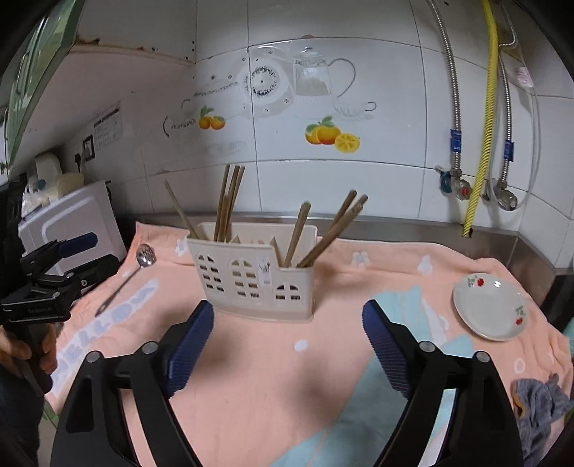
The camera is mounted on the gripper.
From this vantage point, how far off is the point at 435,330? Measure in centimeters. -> 28.6
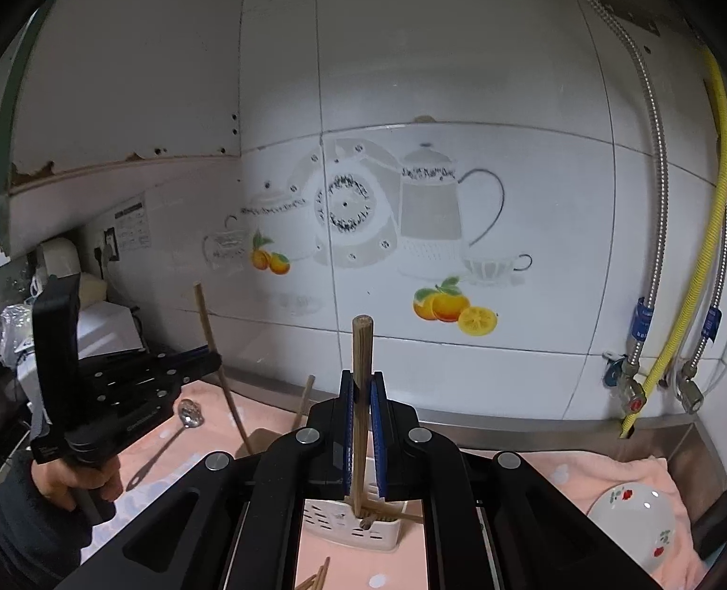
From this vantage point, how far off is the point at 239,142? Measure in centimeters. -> 32.8
